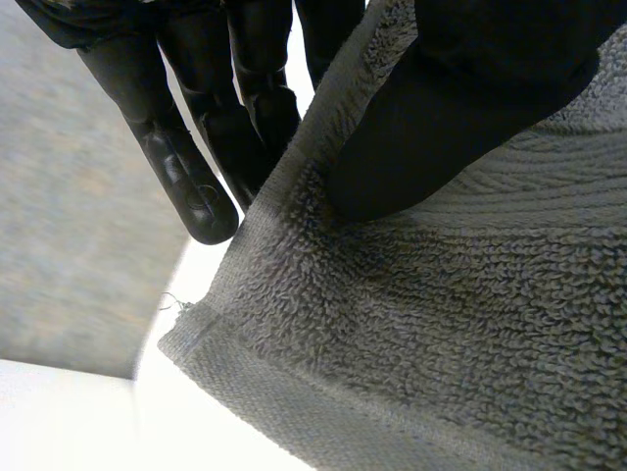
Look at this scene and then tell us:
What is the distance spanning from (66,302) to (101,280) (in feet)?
0.172

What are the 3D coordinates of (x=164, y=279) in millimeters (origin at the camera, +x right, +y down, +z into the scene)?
(-226, 61, 578)

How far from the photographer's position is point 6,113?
45.3cm

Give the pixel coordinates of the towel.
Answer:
(440, 343)

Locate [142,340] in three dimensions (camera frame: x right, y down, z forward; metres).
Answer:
(-0.260, 0.155, 0.580)

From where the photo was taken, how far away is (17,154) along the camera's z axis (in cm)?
46.5

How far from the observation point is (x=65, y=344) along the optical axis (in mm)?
534

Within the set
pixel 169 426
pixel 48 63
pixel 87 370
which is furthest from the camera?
pixel 87 370

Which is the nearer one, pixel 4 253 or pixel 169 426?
pixel 169 426

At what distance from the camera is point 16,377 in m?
0.473

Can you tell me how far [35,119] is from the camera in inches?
18.40

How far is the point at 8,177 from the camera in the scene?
0.466 meters

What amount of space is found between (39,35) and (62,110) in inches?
3.32

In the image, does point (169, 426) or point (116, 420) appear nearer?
point (169, 426)

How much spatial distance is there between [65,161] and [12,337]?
0.242 meters

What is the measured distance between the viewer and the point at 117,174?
52.2cm

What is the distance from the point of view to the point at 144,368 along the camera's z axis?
53.6 cm

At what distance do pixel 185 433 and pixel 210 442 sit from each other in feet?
0.195
